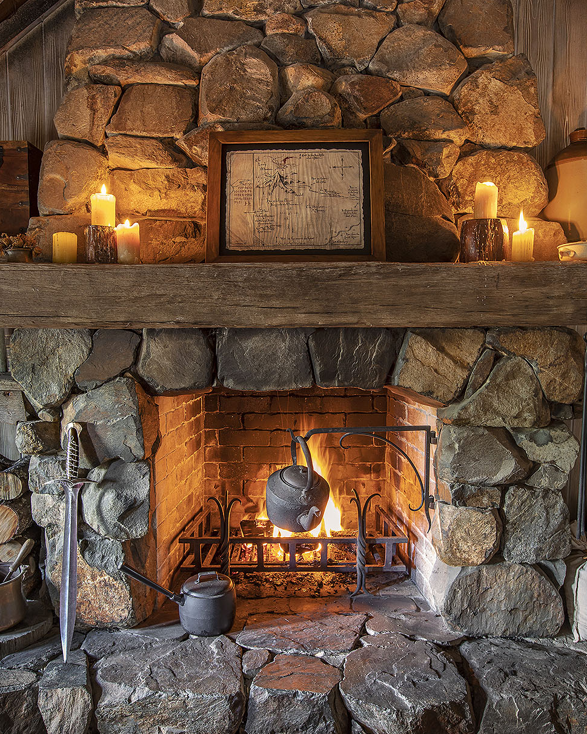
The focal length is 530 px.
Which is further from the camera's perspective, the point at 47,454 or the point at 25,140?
the point at 25,140

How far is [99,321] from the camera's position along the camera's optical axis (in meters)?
1.55

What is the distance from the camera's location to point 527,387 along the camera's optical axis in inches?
64.6

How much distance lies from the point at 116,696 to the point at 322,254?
1.44 meters

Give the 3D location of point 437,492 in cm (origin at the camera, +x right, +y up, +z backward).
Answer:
(49, -42, -179)

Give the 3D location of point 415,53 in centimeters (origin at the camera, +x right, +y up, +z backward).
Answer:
(43, 111, -185)

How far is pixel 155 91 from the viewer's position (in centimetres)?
186

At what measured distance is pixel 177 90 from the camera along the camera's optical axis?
6.13 ft

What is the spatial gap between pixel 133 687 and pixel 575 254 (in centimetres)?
180

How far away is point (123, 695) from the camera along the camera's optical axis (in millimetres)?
1474

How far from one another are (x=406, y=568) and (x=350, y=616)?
1.30 ft

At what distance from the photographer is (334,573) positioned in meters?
2.11

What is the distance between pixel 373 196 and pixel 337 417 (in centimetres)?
107

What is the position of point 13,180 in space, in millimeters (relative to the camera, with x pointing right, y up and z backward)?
(-1044, 694, -1956)

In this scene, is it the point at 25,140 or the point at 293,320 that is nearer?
the point at 293,320

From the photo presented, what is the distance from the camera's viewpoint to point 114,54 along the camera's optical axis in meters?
1.87

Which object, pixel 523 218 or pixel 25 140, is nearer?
pixel 523 218

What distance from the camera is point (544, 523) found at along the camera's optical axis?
1685 mm

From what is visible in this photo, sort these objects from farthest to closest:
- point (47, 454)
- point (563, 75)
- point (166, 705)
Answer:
point (563, 75), point (47, 454), point (166, 705)

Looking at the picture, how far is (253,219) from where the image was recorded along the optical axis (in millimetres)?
1746

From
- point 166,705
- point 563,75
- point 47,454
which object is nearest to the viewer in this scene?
point 166,705

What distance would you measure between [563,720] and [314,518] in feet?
2.90

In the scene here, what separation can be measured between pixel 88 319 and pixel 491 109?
155cm
